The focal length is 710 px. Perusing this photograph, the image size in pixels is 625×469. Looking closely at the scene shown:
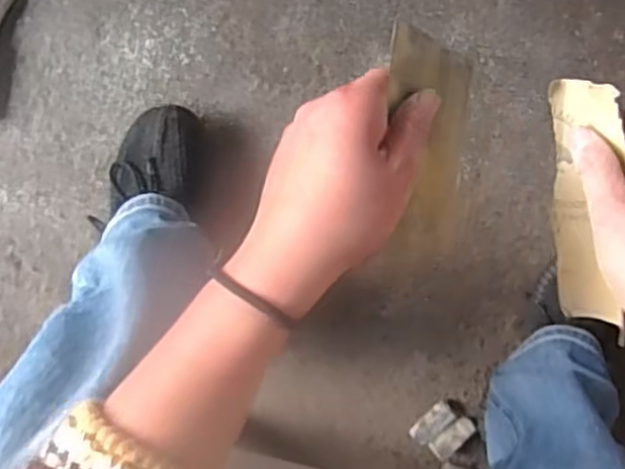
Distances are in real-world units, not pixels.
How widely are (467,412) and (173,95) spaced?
0.496 m

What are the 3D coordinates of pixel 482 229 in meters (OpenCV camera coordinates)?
(0.201, -0.007, 0.817)

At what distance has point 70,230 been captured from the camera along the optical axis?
841 millimetres

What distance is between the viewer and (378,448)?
881 millimetres

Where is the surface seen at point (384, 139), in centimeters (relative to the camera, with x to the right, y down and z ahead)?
(3.6, -4.7, 34.1)

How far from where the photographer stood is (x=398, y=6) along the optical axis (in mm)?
748

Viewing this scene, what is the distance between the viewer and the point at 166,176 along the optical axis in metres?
0.751

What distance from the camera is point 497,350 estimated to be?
0.848 m

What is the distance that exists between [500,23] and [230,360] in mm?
576

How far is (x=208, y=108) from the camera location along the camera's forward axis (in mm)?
788

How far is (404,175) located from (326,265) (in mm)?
55

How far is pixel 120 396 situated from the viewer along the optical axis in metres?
0.328

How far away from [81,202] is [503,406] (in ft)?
1.652

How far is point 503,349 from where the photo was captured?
0.846 meters

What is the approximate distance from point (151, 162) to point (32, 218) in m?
0.171

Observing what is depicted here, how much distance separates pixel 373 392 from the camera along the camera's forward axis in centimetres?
87.3

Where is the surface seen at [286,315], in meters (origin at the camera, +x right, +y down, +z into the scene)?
(-0.009, 0.032, 0.318)
